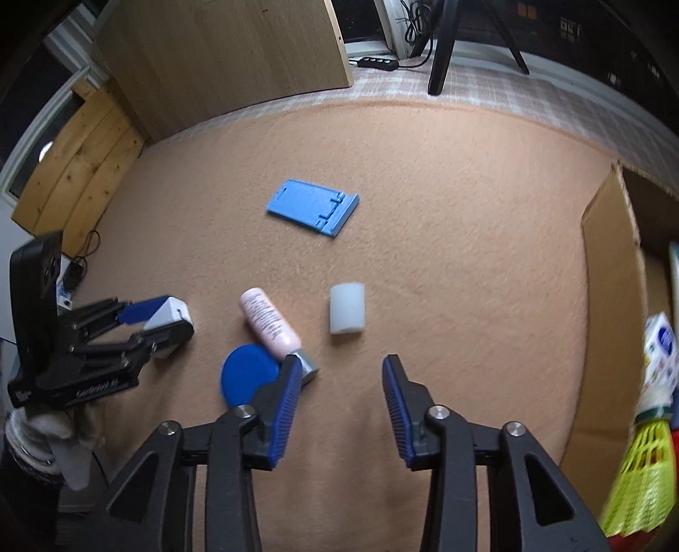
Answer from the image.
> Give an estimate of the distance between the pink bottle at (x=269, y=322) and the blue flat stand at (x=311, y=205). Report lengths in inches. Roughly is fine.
4 inches
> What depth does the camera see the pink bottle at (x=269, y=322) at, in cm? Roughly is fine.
16 centimetres
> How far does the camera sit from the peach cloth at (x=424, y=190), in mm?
177 millimetres
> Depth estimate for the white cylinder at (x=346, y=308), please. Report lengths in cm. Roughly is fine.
15 centimetres
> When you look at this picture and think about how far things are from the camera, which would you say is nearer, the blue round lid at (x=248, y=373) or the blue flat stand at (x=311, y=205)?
The blue round lid
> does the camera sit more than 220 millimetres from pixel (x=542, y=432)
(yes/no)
No
